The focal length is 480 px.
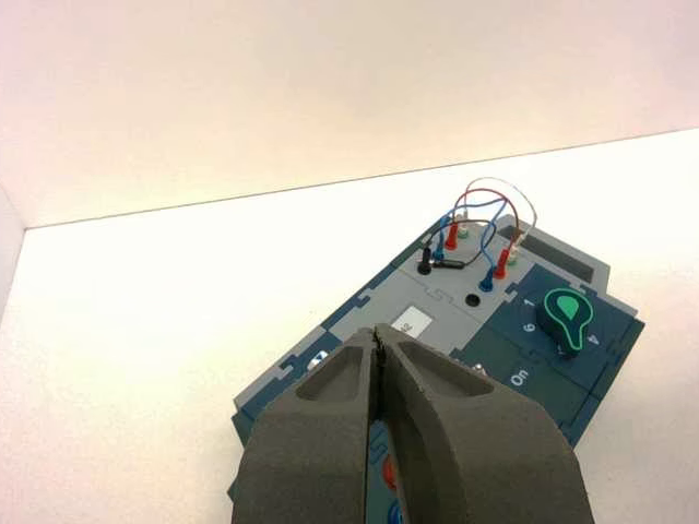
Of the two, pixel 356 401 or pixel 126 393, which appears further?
pixel 126 393

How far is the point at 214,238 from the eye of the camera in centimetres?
61.6

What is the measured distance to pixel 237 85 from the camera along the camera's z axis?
55.0cm

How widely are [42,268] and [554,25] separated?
0.71m

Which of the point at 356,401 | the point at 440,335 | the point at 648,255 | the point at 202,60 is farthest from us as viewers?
the point at 648,255

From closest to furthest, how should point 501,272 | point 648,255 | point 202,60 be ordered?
1. point 501,272
2. point 202,60
3. point 648,255

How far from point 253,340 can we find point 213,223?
199mm

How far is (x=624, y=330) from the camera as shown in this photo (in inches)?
16.70

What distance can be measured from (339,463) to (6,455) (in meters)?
0.50

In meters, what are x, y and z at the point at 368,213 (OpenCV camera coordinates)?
(0.026, -0.067, 0.650)

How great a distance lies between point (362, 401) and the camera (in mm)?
88

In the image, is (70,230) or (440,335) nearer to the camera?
(440,335)

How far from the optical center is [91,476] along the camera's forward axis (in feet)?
1.37

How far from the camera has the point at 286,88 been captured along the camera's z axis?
0.57m

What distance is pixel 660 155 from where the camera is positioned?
2.437 feet

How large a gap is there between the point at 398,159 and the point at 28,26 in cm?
45.7

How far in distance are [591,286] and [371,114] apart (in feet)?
1.12

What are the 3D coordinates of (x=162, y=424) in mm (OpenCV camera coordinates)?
(-180, 156, 450)

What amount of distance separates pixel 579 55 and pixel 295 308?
1.657ft

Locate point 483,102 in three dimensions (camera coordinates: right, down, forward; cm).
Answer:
(18.4, -22.0, 65.3)

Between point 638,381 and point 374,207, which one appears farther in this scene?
point 374,207

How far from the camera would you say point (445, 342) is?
41.5 cm

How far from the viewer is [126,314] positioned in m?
0.53
